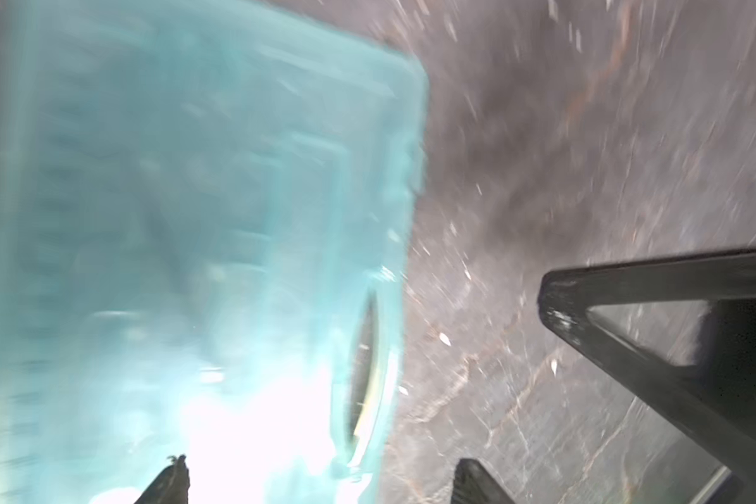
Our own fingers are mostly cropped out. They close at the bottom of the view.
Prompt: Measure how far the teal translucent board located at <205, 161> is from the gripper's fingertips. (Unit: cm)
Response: 11.8

